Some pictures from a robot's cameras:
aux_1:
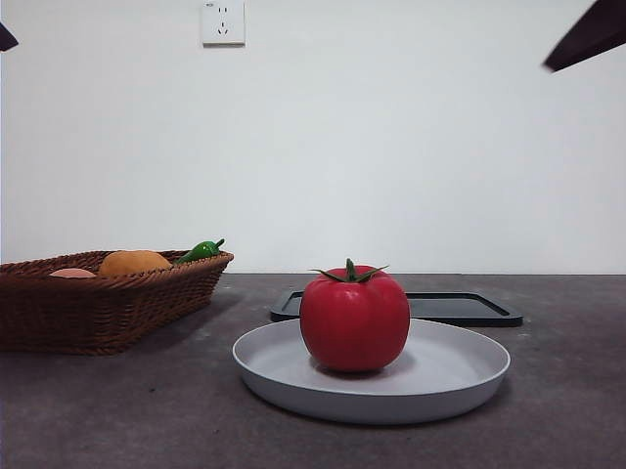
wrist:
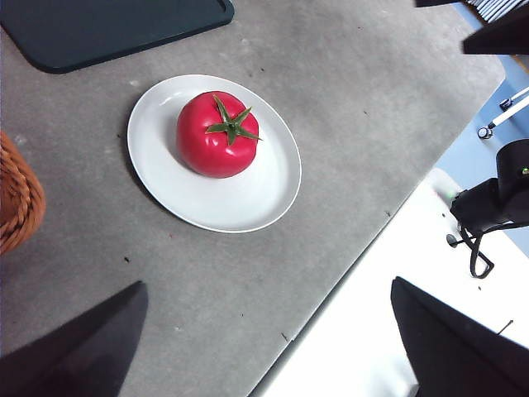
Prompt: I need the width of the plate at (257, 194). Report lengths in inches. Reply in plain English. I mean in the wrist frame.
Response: I'd estimate 7.5 inches.

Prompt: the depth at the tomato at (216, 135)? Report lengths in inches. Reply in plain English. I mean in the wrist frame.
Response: Close to 13.9 inches.

